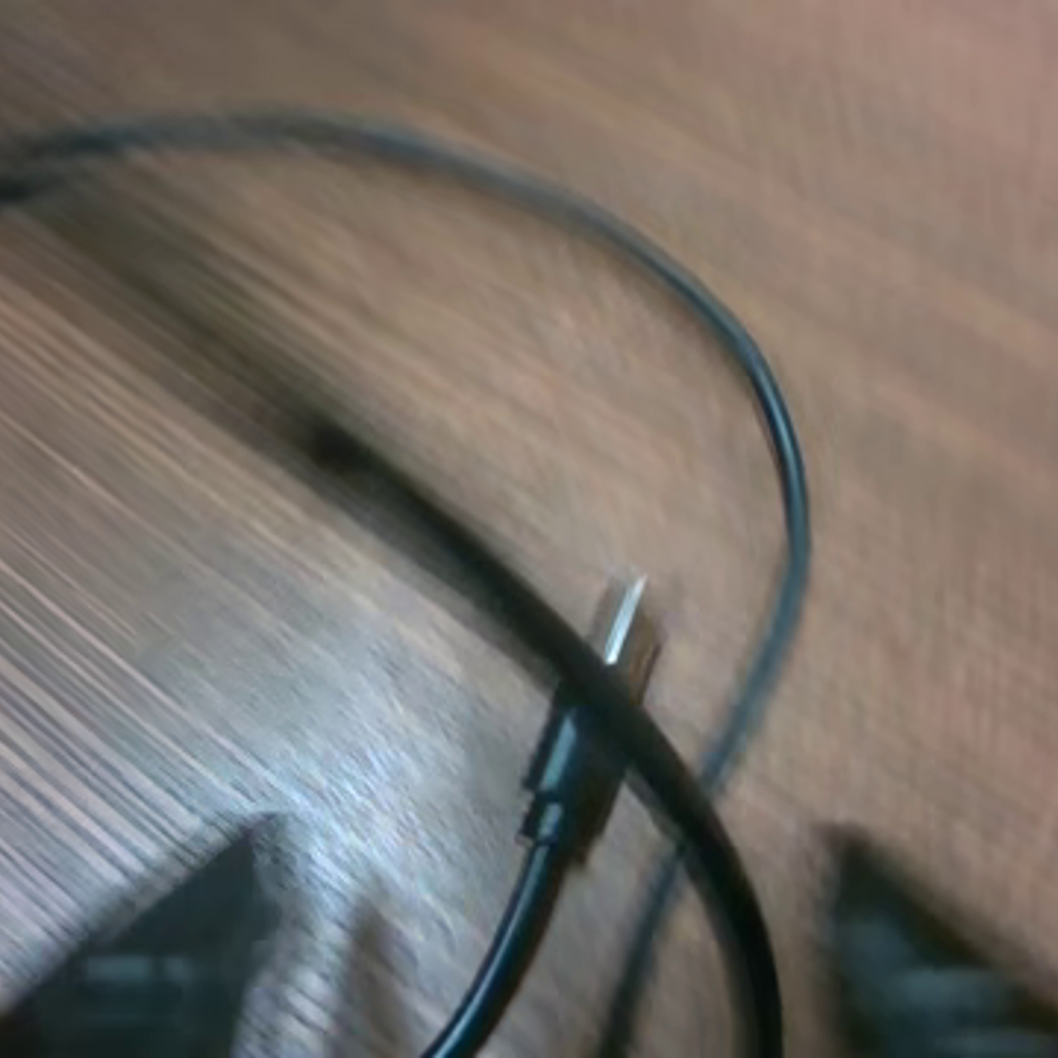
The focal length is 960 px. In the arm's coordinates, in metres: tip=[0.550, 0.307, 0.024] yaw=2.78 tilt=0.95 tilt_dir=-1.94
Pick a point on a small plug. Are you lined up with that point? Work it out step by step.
Small plug: at (574, 777)
Spot straight below the gripper: (549, 908)
Offset right in the picture ≈ 0.003 m
Offset up in the picture ≈ 0.016 m
Picture right, in the arm's axes = (cos(yaw), sin(yaw)) = (cos(2.78), sin(2.78)) = (-0.935, 0.354)
Picture up, in the arm's axes = (-sin(yaw), cos(yaw)) = (-0.354, -0.935)
Move = offset right * picture right + offset up * picture up = 0.003 * (-0.935, 0.354) + 0.016 * (-0.354, -0.935) = (-0.008, -0.014) m
Goal = tip + move = (0.550, 0.307) + (-0.008, -0.014) = (0.542, 0.293) m
Length of the move = sqrt((-0.008)^2 + (-0.014)^2) = 0.016 m
Lined up (within 0.02 m)? 0.016 < 0.02, so yes
